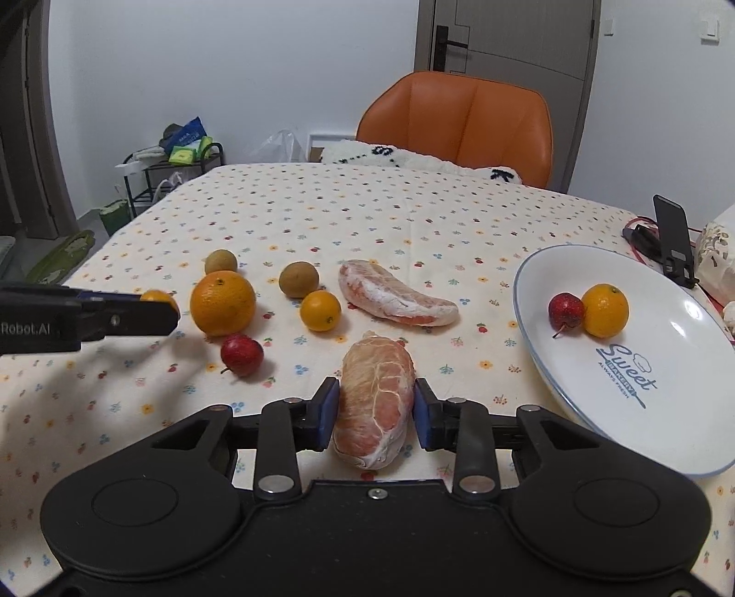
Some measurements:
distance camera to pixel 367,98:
146.6 centimetres
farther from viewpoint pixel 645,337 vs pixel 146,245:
Pixel 146,245
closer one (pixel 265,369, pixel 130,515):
Pixel 130,515
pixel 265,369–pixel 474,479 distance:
15.3 centimetres
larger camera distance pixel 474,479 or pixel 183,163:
Pixel 183,163
